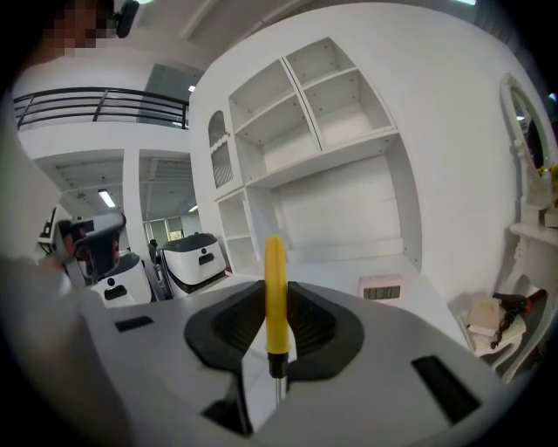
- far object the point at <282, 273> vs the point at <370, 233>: the point at <370, 233>
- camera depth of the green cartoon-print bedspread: green cartoon-print bedspread not found
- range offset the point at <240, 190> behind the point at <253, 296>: 58.7 centimetres
